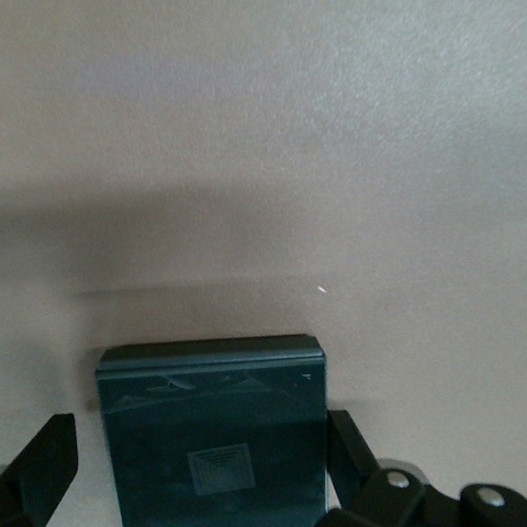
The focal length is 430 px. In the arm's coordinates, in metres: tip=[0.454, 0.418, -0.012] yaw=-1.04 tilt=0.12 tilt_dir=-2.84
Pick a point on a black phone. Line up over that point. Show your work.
Black phone: pixel (211, 423)
Going straight down, the gripper lands at: (201, 419)
Gap right in the picture ≈ 0.006 m
Gap up in the picture ≈ 0.016 m
Picture right, in the arm's axes = (cos(yaw), sin(yaw)) = (cos(-1.04), sin(-1.04)) = (0.506, -0.862)
Picture up, in the arm's axes = (-sin(yaw), cos(yaw)) = (0.862, 0.506)
Move = gap right * picture right + gap up * picture up = 0.006 * (0.506, -0.862) + 0.016 * (0.862, 0.506) = (0.017, 0.003) m
Target = tip + move = (0.454, 0.418) + (0.017, 0.003) = (0.471, 0.421) m
Length of the move = sqrt(0.017^2 + 0.003^2) = 0.017 m
Lined up to begin with (within 0.02 m)? 0.017 < 0.02, so yes
